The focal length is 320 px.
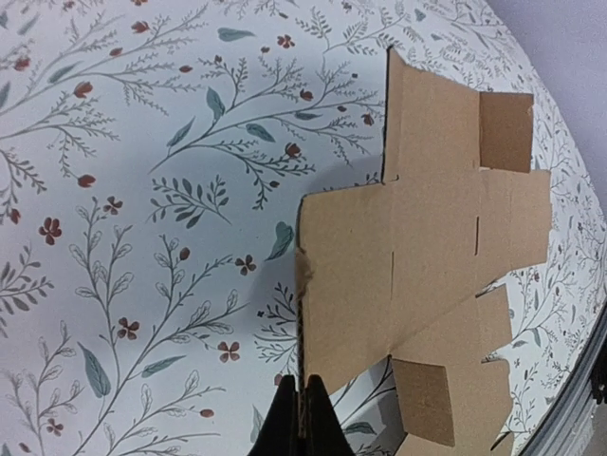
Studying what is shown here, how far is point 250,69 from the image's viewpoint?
0.770ft

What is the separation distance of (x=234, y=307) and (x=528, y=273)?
304 millimetres

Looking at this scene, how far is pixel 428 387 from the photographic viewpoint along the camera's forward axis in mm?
154

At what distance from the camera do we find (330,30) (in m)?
0.276

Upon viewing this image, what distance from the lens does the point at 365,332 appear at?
0.501 ft

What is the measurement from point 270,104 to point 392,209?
13.3 centimetres

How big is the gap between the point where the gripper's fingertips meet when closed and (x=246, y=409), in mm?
26

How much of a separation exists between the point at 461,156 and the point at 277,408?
0.609 ft

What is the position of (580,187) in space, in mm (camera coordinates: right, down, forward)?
(462, -58, 393)

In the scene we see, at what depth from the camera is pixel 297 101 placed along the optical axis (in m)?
0.241

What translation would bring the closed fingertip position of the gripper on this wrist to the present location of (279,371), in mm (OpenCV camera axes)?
(-14, 41, 95)

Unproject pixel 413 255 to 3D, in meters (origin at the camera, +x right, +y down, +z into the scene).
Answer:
(0.061, 0.018, 0.170)

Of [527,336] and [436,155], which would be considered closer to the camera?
[436,155]

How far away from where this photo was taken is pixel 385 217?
0.489ft

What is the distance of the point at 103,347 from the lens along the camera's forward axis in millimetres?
157

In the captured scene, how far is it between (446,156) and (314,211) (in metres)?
0.105

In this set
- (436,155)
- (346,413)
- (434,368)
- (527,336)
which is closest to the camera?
(346,413)

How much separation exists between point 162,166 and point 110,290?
85 mm

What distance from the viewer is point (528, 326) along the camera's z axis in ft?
0.893

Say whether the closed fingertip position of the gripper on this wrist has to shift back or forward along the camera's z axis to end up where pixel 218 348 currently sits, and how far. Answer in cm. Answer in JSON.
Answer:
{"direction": "forward", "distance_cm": 8.7}

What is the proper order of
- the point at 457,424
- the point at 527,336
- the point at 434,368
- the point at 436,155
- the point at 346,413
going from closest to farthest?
the point at 346,413 → the point at 434,368 → the point at 436,155 → the point at 457,424 → the point at 527,336

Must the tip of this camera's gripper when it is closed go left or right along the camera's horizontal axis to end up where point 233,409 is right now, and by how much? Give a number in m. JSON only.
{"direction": "left", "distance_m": 0.041}

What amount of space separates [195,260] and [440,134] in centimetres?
16.3

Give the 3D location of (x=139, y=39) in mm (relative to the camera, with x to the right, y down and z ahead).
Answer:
(-130, -147, 210)

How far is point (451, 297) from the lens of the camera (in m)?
0.204

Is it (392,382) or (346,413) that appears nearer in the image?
(346,413)
